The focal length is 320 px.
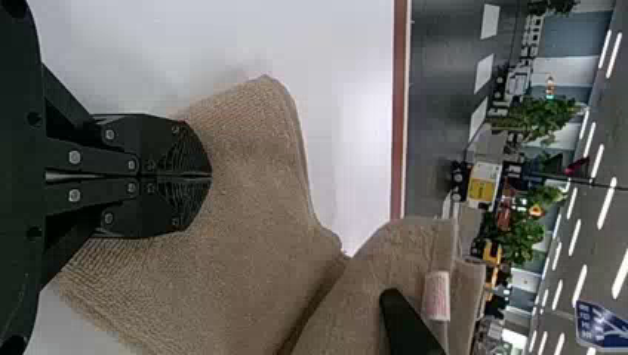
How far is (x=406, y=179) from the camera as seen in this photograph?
313.7 centimetres

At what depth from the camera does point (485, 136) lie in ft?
22.09

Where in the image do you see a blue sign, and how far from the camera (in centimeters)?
(605, 326), 246.6 centimeters

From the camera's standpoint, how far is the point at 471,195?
5.30m

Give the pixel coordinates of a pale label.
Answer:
(436, 296)

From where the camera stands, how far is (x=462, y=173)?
5339mm

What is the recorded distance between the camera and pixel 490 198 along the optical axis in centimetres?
508.0

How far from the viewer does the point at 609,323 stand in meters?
2.48

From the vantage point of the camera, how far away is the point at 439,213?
14.639 feet
